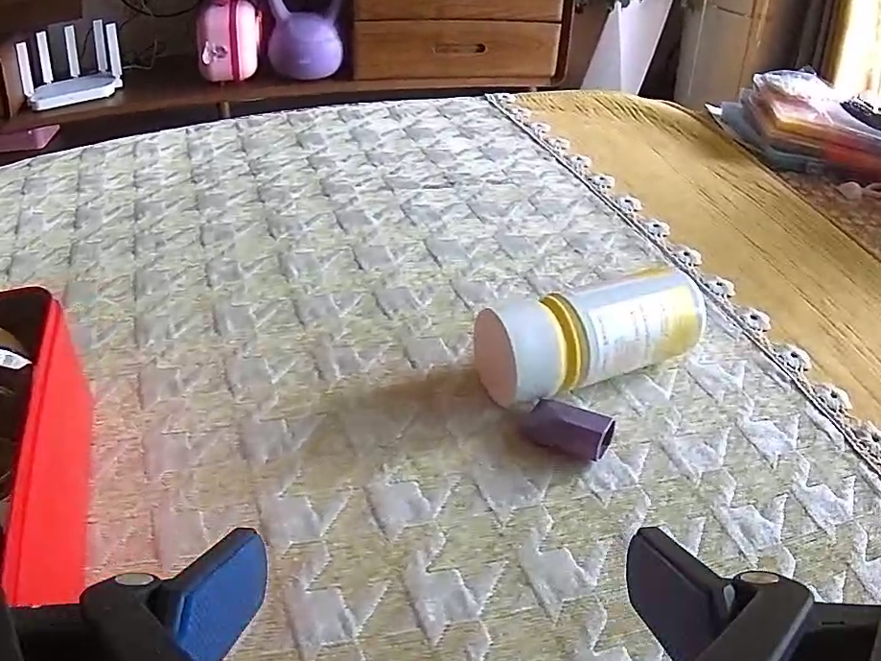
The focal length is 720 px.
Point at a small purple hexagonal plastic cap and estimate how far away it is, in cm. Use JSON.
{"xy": [575, 432], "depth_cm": 29.7}
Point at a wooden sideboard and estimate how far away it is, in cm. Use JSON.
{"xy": [457, 11], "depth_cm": 151.6}
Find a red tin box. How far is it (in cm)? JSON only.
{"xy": [53, 518], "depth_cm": 22.0}
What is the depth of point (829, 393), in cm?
34.3
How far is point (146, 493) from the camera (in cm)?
27.5
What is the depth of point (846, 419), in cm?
32.9
